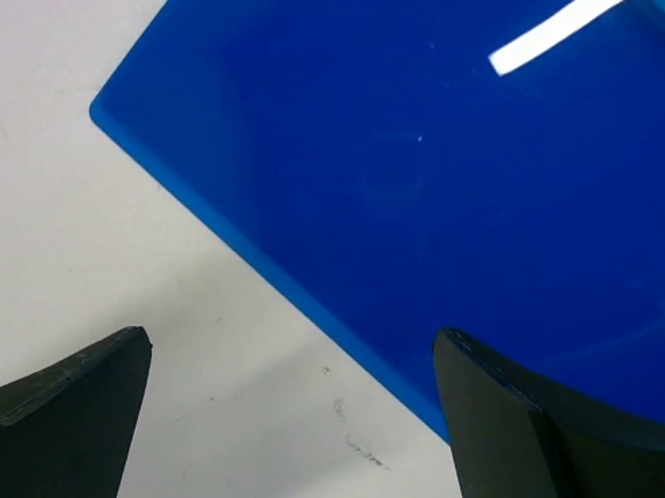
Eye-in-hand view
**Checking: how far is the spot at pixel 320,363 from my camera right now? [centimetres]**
Approximately 25.8 centimetres

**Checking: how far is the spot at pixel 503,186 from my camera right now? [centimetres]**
Approximately 24.4 centimetres

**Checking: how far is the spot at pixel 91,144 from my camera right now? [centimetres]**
Approximately 25.1 centimetres

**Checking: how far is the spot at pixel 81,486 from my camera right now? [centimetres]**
Approximately 10.3 centimetres

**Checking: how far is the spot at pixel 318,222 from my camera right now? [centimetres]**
Approximately 25.0 centimetres

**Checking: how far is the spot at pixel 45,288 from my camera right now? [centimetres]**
Approximately 25.9 centimetres

